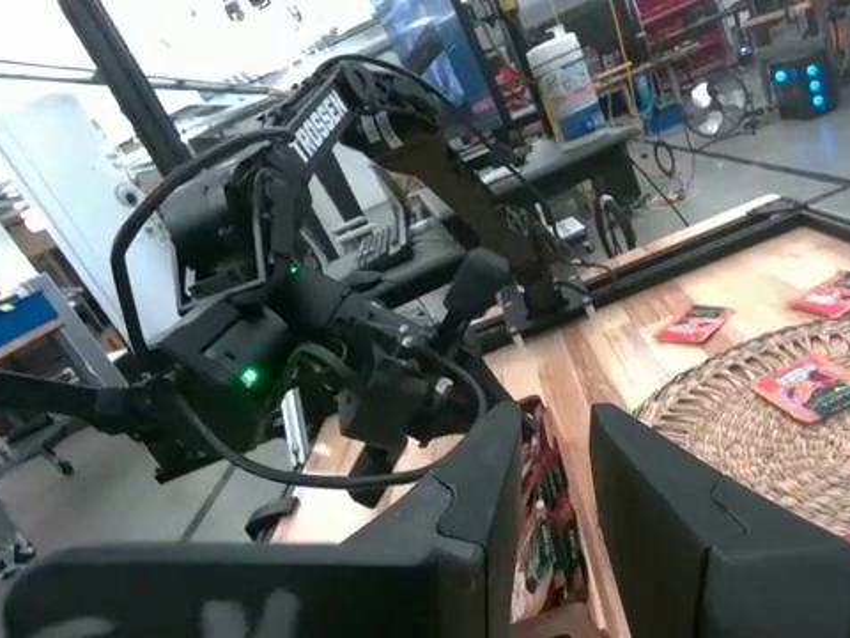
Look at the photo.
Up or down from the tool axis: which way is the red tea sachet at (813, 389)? Down.
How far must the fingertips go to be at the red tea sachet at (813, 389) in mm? Approximately 432 mm.
